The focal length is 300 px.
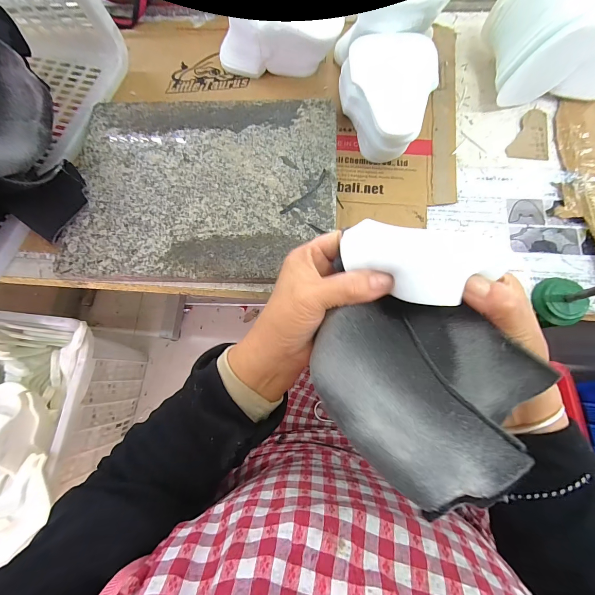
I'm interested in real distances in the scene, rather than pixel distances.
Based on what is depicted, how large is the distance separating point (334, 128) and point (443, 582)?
0.506 metres

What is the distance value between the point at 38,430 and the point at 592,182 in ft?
3.967

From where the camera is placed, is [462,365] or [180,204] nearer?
[462,365]

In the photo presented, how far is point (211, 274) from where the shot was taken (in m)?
0.403

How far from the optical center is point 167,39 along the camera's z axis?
1.896 feet

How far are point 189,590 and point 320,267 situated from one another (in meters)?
0.213

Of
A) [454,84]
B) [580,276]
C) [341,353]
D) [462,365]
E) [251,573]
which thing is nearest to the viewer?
[251,573]

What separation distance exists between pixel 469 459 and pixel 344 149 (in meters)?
0.449

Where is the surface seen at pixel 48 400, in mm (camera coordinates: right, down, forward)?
(-664, 273, 790)

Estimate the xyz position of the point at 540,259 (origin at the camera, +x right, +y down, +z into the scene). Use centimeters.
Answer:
(33.3, -5.3, 40.7)

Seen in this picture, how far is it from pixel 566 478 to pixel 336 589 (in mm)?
202

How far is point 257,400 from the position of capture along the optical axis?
0.843 feet

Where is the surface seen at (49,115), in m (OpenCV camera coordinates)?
(-0.319, -0.235, 0.382)

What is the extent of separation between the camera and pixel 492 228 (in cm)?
42.4

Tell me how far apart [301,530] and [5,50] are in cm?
55.4

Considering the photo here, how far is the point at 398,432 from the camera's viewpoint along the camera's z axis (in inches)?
6.78

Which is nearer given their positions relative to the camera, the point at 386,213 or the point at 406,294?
the point at 406,294

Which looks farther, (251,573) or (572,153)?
(572,153)

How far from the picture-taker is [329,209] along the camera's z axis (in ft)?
1.365

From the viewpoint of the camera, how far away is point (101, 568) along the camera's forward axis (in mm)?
162

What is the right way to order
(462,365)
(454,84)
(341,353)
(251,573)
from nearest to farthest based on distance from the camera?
1. (251,573)
2. (341,353)
3. (462,365)
4. (454,84)

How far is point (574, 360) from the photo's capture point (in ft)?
4.027

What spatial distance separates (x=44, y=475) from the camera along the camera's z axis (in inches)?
27.34
